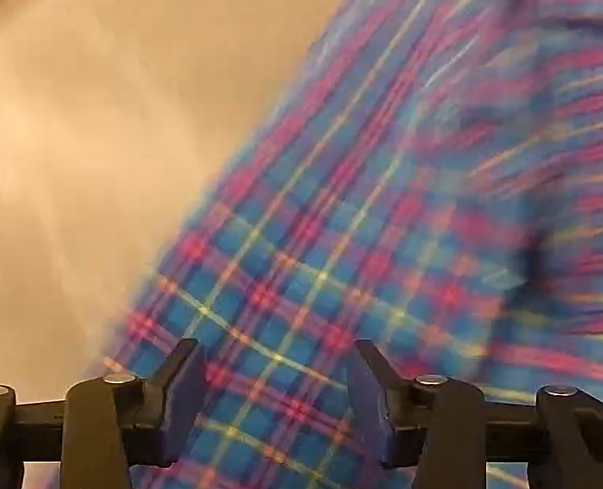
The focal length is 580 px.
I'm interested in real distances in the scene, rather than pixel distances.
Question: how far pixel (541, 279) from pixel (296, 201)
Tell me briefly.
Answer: Just about 10.1 cm.

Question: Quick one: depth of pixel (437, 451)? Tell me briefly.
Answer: Somewhere near 7.5 cm.

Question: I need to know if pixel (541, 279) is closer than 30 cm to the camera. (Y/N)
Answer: Y.

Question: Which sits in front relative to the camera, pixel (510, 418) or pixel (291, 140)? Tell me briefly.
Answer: It looks like pixel (510, 418) is nearer.

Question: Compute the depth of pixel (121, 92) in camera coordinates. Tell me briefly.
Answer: Estimated at 32.9 cm.

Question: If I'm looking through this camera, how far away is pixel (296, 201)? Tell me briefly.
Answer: Roughly 23.6 cm from the viewpoint.

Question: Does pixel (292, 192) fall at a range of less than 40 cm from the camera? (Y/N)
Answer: Y.

